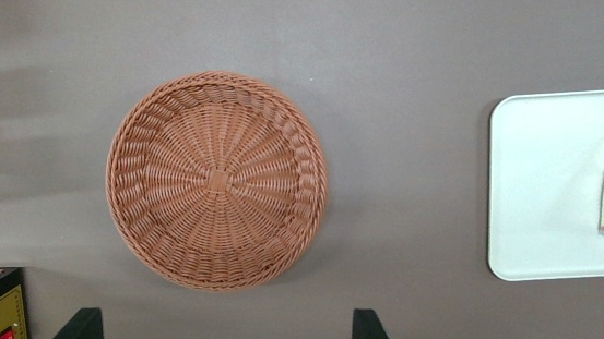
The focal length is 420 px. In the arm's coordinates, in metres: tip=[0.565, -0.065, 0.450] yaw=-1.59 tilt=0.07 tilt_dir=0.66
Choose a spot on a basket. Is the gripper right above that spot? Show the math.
Basket: at (217, 181)
Spot straight below the gripper: (265, 182)
Offset right in the picture: about -0.068 m
Offset up in the picture: about 0.001 m
Picture right, in the arm's axes = (cos(yaw), sin(yaw)) = (cos(-1.59), sin(-1.59)) = (-0.019, -1.000)
Picture up, in the arm's axes = (-sin(yaw), cos(yaw)) = (1.000, -0.019)
Move = offset right * picture right + offset up * picture up = -0.068 * (-0.019, -1.000) + 0.001 * (1.000, -0.019) = (0.002, 0.068) m
New position = tip + move = (0.565, -0.065) + (0.002, 0.068) = (0.567, 0.003) m
Length of the move = sqrt(0.002^2 + 0.068^2) = 0.068 m
Lined up (within 0.02 m)? 0.068 >= 0.02, so no
